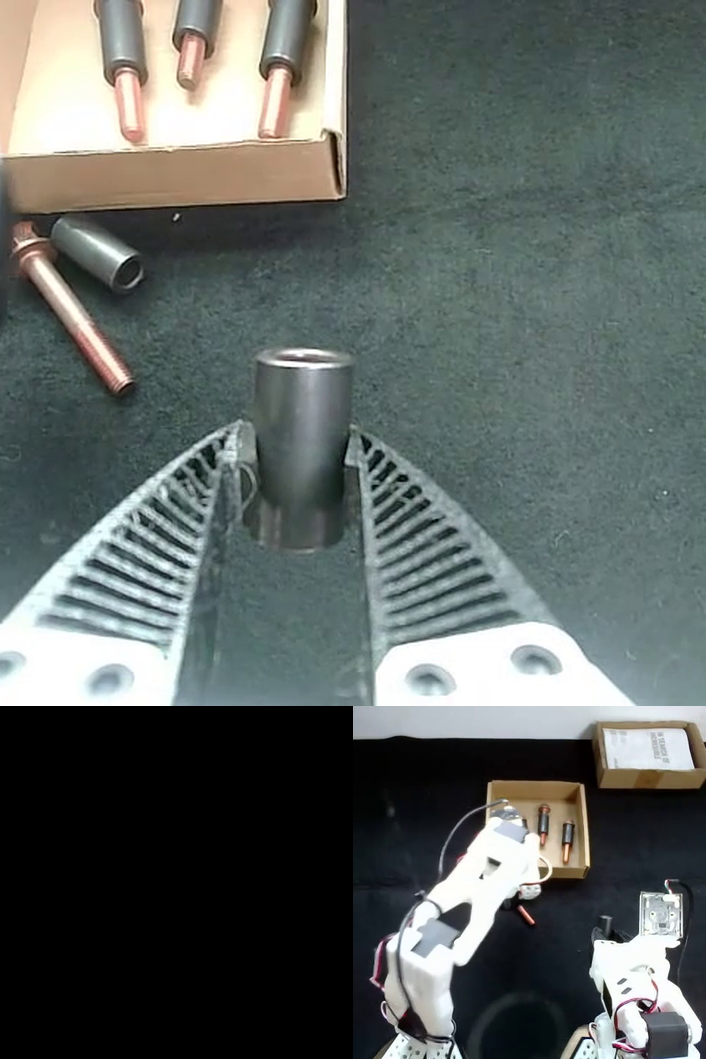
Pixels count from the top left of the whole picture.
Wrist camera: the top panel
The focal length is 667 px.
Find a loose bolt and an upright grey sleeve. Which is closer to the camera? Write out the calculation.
Loose bolt: pixel (71, 316), depth ≈ 24.8 cm
Upright grey sleeve: pixel (302, 420), depth ≈ 12.2 cm
Comparison: 12.2 < 24.8
Closer: upright grey sleeve
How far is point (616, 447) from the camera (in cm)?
21.7
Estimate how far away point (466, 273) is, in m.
0.25
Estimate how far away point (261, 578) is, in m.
0.22
